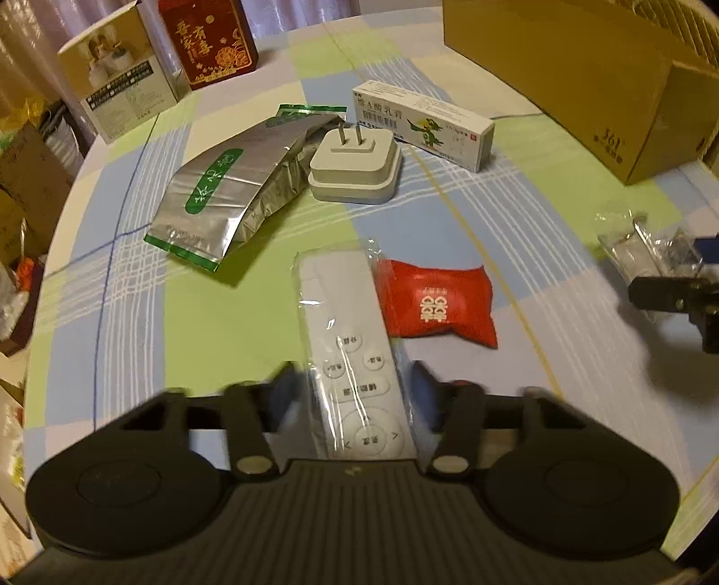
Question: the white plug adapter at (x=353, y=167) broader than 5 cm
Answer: yes

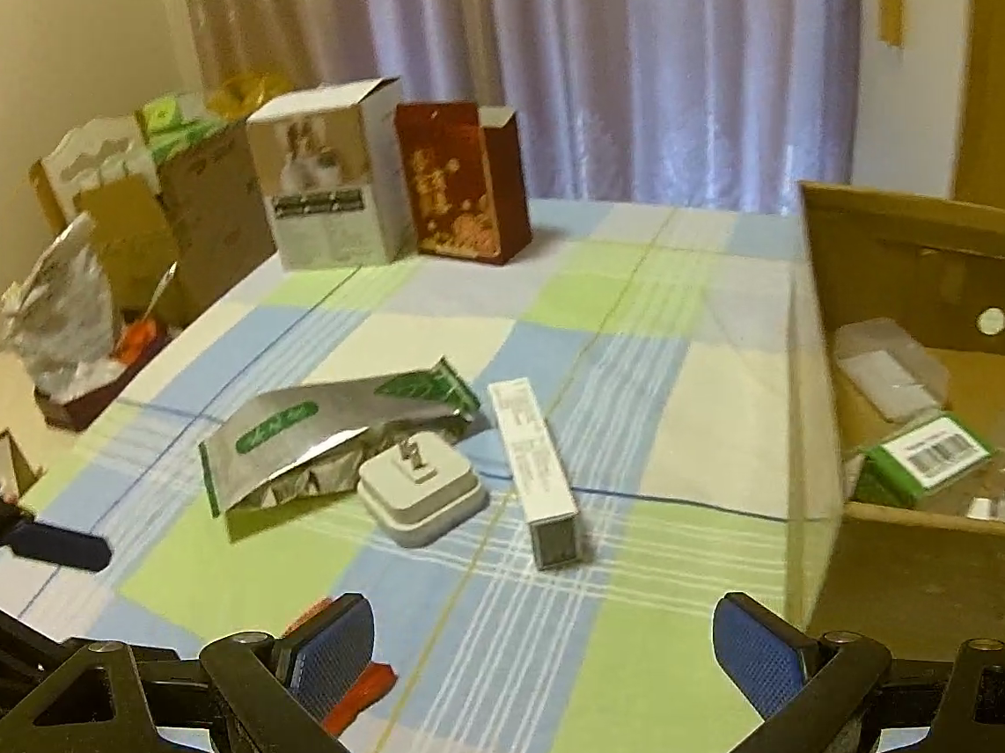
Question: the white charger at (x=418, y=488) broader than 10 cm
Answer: no

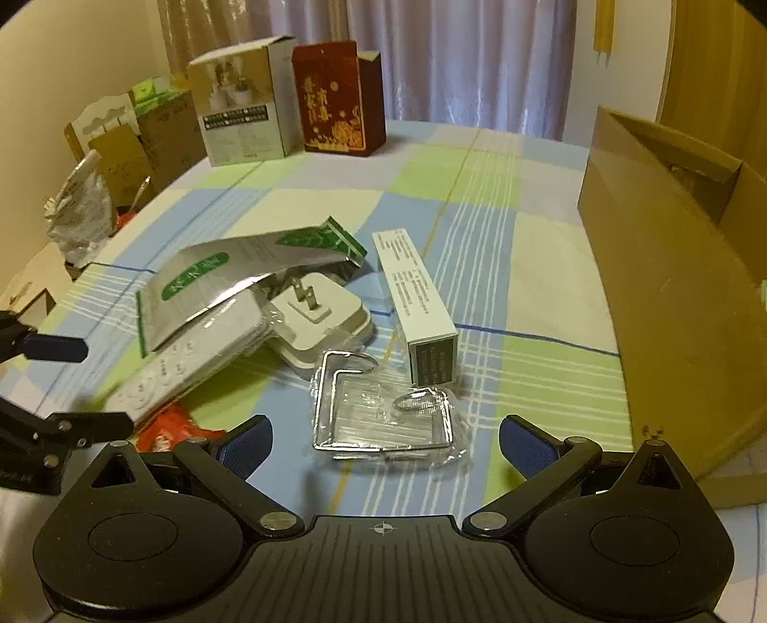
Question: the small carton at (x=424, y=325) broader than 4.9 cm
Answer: no

